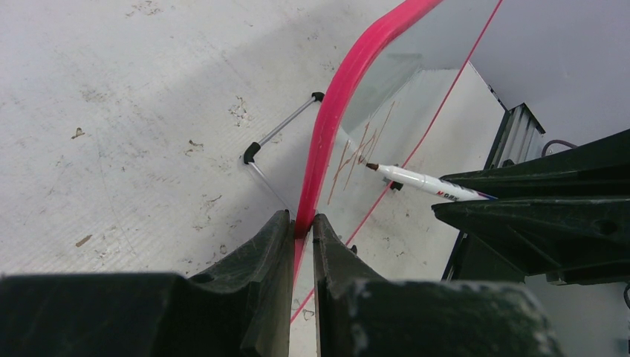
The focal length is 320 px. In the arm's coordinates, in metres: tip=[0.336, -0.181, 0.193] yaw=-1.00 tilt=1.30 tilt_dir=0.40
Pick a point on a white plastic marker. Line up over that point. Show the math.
White plastic marker: at (432, 185)
Spot straight below the gripper: (205, 261)
Gap right in the picture ≈ 0.079 m
Gap up in the picture ≈ 0.028 m
Picture right, in the arm's axes = (cos(yaw), sin(yaw)) = (cos(-1.00), sin(-1.00)) = (0.540, -0.841)
Picture up, in the arm's axes = (-sin(yaw), cos(yaw)) = (0.841, 0.540)
Move = gap right * picture right + gap up * picture up = 0.079 * (0.540, -0.841) + 0.028 * (0.841, 0.540) = (0.066, -0.051) m
New position = tip + move = (0.336, -0.181) + (0.066, -0.051) = (0.402, -0.232) m
Distance to move = sqrt(0.066^2 + (-0.051)^2) = 0.083 m
Lined up before the move (within 0.02 m)? 0.083 >= 0.02, so no
